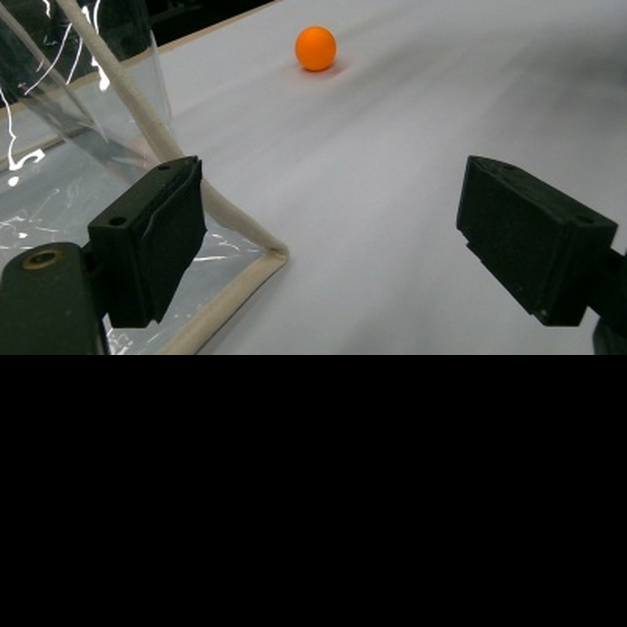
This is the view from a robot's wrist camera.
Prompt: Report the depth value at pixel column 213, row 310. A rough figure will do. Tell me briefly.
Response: Its depth is about 15 centimetres.

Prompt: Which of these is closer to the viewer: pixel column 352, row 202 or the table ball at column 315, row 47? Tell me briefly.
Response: Pixel column 352, row 202 is closer to the camera.

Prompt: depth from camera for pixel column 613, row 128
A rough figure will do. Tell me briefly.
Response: 23 centimetres or so.

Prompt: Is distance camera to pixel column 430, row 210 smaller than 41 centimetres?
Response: Yes.

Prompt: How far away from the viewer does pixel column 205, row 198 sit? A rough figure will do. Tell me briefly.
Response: Depth: 12 centimetres.

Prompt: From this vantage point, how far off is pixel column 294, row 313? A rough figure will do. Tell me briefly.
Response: Somewhere near 15 centimetres.

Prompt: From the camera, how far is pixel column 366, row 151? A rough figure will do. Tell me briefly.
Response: Approximately 23 centimetres.

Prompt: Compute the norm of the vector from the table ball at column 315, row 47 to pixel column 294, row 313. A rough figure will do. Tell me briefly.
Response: About 24 centimetres.

